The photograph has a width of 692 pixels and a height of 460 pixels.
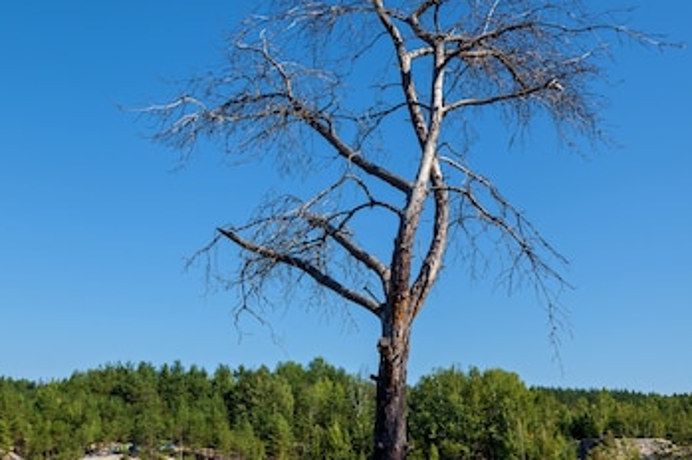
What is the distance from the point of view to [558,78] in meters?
7.25

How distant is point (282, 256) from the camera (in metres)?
7.04

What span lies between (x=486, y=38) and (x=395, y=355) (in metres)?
3.00

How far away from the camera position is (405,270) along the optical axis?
6.67 meters

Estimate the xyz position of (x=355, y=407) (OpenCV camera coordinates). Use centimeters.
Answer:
(10, 164, 739)

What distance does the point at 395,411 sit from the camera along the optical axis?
640 cm

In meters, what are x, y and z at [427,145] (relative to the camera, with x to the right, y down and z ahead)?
(0.72, -0.74, 7.18)

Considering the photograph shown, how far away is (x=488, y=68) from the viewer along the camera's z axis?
7537 mm

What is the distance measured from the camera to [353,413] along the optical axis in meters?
7.68

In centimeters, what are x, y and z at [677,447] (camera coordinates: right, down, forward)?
(2955, 1932, 7012)

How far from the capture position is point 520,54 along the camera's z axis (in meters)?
7.38

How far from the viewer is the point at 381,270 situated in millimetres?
6962

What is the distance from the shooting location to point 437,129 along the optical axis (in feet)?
23.6
